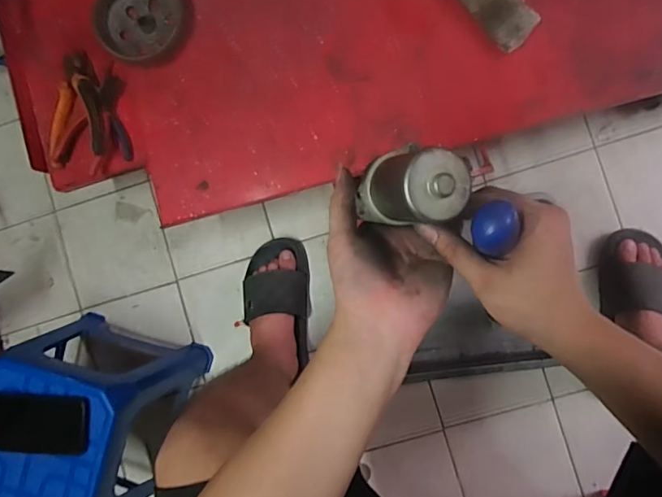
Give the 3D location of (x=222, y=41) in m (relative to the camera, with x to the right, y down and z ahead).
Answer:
(-0.165, -0.315, 0.762)

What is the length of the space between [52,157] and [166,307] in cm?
33.7

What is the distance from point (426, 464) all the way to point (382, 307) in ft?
2.212

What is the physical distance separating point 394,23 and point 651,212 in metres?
0.574

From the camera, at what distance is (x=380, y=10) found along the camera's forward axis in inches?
28.64

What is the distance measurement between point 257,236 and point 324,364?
2.158ft

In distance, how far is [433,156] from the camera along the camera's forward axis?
0.309 m

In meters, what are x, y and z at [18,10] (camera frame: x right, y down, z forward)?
(-0.489, -0.372, 0.802)

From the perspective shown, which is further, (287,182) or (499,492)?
(499,492)

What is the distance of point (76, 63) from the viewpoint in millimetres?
773

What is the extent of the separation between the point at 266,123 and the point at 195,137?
0.357ft

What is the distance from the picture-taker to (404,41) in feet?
2.359

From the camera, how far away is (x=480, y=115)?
2.330 ft

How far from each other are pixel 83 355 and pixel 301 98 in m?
0.685

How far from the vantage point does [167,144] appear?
2.507 feet

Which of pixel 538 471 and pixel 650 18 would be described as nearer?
pixel 650 18

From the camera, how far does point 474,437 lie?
0.892 metres

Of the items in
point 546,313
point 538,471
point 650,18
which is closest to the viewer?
point 546,313

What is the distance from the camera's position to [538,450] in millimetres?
870

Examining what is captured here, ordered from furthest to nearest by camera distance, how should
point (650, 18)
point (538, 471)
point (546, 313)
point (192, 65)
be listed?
point (538, 471) > point (192, 65) > point (650, 18) > point (546, 313)

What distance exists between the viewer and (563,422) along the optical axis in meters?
0.857

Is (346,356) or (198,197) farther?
(198,197)

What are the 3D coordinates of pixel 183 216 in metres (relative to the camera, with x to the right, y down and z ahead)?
(-0.228, -0.049, 0.777)
